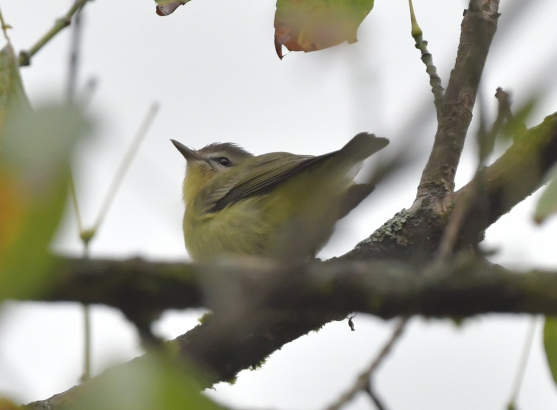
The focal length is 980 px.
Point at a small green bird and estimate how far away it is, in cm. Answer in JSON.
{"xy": [269, 198], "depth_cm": 41.9}
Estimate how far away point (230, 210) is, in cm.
43.5
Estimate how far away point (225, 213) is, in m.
0.437
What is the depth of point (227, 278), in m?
0.209
